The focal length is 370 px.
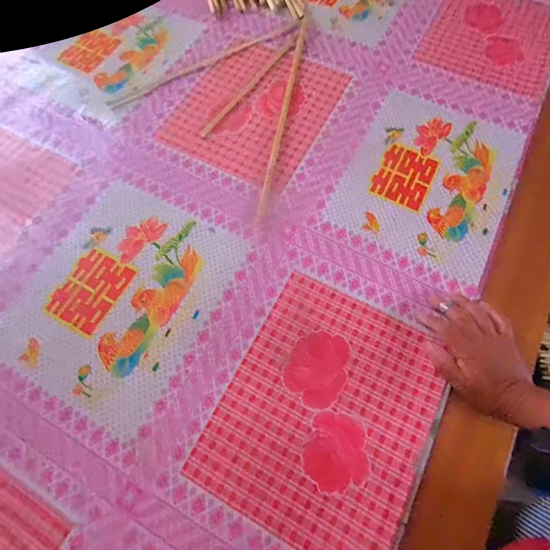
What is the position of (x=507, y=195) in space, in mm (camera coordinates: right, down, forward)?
(346, -119, 548)

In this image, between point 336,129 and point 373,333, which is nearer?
point 373,333

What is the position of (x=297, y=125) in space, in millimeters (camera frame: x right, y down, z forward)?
(37, -247, 606)

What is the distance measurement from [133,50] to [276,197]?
42.4 cm

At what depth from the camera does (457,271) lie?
1.653 ft

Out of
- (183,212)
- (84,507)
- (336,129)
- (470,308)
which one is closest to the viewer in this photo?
(84,507)

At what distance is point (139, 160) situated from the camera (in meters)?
0.574

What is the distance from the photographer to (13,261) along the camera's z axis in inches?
20.08

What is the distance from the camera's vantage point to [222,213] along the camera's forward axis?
21.28 inches

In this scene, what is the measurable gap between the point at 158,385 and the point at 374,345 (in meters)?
0.271

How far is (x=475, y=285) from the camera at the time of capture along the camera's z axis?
1.604 ft

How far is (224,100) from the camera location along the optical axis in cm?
63.1

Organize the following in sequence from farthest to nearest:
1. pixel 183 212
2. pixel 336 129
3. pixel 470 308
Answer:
pixel 336 129
pixel 183 212
pixel 470 308

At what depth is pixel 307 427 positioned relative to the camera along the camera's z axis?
0.429 metres

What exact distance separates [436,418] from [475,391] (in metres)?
0.054

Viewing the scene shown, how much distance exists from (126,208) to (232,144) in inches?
7.66

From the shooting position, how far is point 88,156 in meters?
0.579

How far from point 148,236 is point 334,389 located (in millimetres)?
330

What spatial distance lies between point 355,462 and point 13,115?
0.743 m

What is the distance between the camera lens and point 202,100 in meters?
0.629

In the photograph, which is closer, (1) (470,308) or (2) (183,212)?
(1) (470,308)

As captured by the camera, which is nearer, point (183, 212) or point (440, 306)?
point (440, 306)

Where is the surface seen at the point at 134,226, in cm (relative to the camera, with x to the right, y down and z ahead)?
(-20.4, -7.1, 53.4)
